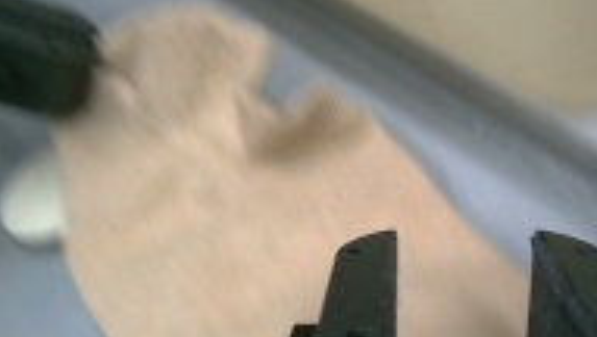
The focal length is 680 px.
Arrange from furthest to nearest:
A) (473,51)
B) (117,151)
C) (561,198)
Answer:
(117,151) → (473,51) → (561,198)

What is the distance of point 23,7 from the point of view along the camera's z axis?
201mm

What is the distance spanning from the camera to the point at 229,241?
17.2 centimetres

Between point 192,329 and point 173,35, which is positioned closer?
point 192,329

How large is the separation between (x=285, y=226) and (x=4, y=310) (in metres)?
0.082

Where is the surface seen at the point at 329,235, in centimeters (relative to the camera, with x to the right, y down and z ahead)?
(0.8, 1.7, 16.6)

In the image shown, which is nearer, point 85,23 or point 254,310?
point 254,310

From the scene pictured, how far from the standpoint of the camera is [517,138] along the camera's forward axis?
0.557 feet

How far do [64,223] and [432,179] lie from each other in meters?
0.102

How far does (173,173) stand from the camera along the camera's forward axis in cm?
19.1

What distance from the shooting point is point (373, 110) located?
195mm

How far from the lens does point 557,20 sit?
145 millimetres

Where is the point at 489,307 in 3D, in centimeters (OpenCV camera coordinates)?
(3.9, 2.8, 13.3)

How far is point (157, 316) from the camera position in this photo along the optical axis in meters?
0.167

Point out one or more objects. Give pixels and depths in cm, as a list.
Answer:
- beige sock (264, 226): 17.2 cm

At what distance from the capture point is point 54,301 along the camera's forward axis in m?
0.189

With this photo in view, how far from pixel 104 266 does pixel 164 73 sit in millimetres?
57
